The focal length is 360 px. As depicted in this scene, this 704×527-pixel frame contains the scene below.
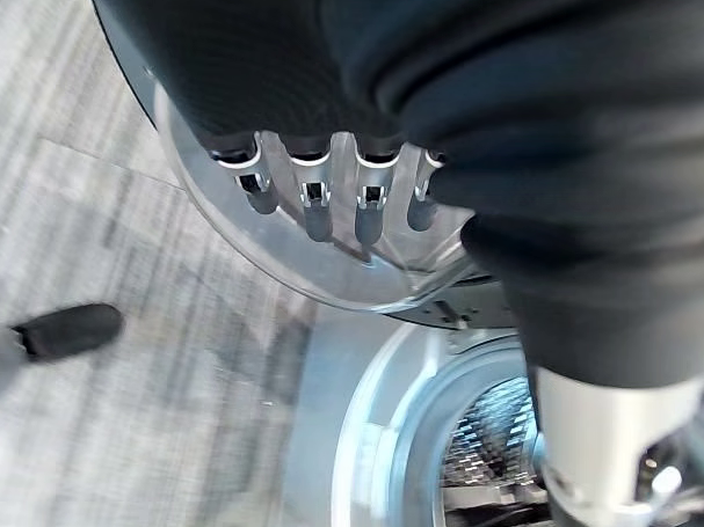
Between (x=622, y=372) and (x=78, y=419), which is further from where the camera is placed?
(x=78, y=419)

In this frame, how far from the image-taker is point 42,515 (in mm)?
435

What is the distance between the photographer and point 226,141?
11.6 centimetres

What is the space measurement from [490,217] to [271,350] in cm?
57.7

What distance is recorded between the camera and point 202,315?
554mm

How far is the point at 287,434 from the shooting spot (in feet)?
1.870

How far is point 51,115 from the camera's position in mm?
495

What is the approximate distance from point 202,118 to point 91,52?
0.612 metres

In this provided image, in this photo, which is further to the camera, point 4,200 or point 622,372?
point 4,200

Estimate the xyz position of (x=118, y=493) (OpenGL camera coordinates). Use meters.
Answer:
(-0.318, -0.315, -0.478)

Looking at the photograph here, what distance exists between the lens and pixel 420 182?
0.468 feet

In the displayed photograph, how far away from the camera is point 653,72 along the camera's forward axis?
0.041 metres

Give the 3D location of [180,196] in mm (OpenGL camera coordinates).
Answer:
(-261, 101, -558)

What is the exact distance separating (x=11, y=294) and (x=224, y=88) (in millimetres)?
550

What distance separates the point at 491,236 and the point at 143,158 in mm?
596

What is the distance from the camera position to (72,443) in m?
0.460

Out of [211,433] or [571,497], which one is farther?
[211,433]

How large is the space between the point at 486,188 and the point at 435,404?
15.71 inches

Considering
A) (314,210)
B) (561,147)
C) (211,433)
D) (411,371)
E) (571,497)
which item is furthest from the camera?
(211,433)

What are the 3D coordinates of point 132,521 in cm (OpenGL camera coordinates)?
(-30.3, -35.8, -48.2)

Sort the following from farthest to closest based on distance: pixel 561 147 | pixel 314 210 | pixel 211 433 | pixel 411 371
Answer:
1. pixel 211 433
2. pixel 411 371
3. pixel 314 210
4. pixel 561 147

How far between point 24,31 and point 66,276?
334mm

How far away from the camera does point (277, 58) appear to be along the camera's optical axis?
0.067 meters
